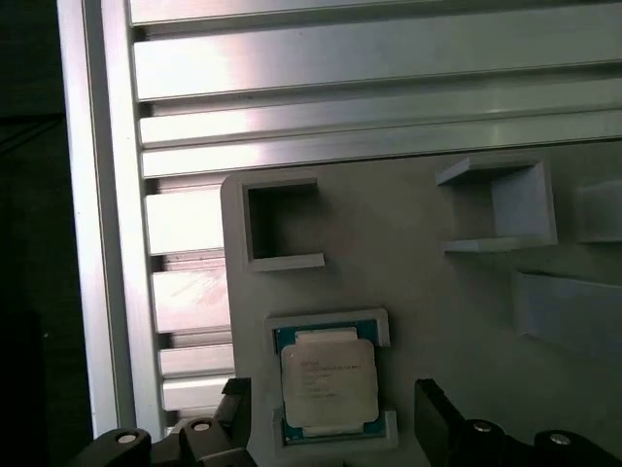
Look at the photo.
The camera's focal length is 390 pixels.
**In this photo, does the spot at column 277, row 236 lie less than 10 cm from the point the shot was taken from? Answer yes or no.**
no

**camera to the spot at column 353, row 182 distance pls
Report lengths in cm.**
around 19.2 cm

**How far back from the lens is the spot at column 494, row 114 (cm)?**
around 19.9 cm

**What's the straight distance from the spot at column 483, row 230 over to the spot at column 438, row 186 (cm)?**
around 3.1 cm

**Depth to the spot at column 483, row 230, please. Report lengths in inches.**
around 7.5 in

